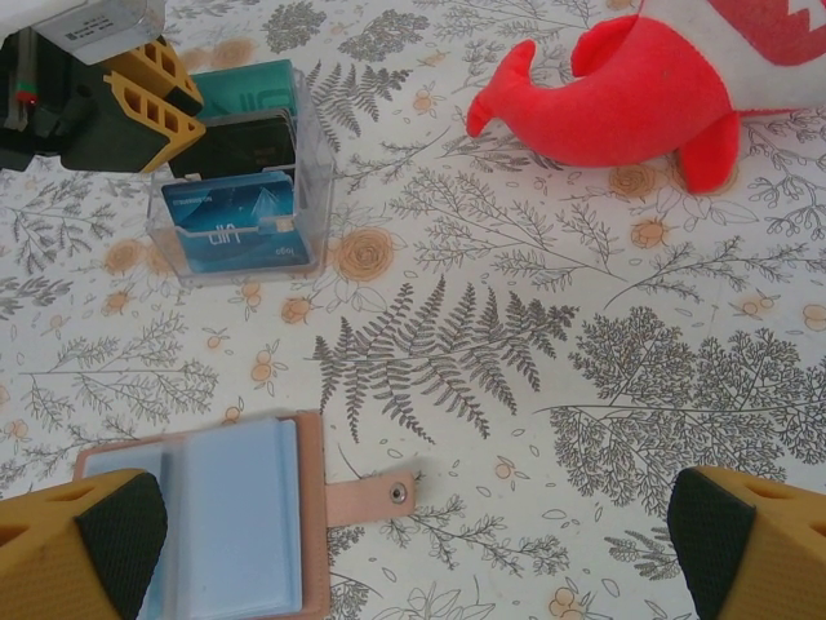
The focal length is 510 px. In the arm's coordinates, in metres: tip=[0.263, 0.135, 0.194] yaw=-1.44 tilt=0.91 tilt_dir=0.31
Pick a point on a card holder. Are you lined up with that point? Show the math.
Card holder: at (171, 457)
Where the gripper would land if it went straight down: (497, 524)
Gap right in the picture ≈ -0.184 m
Gap up in the picture ≈ 0.036 m
Picture right, in the arm's axes = (cos(yaw), sin(yaw)) = (cos(-1.44), sin(-1.44)) = (0.130, -0.991)
Picture up, in the arm's axes = (-sin(yaw), cos(yaw)) = (0.991, 0.130)
Move = gap right × picture right + gap up × picture up = -0.184 × (0.130, -0.991) + 0.036 × (0.991, 0.130) = (0.012, 0.187) m
New position = tip + move = (0.263, 0.135) + (0.012, 0.187) = (0.275, 0.322) m
Length of the move = √(0.012² + 0.187²) = 0.187 m
Lined up (within 0.02 m)? 0.187 ≥ 0.02, so no
